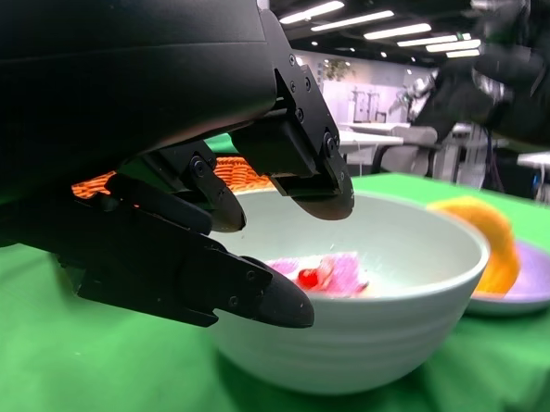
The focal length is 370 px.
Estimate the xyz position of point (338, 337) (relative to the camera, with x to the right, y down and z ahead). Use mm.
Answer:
(27, 57, 156)

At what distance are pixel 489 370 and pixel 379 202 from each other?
0.478ft

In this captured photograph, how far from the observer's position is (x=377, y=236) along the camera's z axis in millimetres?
309

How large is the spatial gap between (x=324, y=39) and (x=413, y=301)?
5287 millimetres

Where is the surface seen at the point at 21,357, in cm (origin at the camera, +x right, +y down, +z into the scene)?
(-17.4, 10.5, 25.2)

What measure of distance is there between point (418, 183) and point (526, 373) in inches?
23.86

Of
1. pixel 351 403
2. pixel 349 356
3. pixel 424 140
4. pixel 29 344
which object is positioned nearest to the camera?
pixel 349 356

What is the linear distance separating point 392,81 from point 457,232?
537.8cm

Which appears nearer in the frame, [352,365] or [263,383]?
[352,365]

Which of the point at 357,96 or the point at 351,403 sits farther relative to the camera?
the point at 357,96

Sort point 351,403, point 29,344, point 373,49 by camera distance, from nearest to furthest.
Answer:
1. point 351,403
2. point 29,344
3. point 373,49

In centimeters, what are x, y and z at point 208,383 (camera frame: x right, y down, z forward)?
(-4.3, 11.4, 23.3)

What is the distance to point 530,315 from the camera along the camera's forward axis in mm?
297

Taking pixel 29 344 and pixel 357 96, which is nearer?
pixel 29 344

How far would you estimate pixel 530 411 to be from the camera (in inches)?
8.08

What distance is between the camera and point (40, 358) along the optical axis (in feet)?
0.825

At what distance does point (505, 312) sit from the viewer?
11.35 inches

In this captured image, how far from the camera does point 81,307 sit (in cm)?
31.2

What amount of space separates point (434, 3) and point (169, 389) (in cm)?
573.3

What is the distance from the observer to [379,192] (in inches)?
28.25

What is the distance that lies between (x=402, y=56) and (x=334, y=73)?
0.986 m

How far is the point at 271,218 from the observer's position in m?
0.319

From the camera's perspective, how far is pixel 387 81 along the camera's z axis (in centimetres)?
508.2
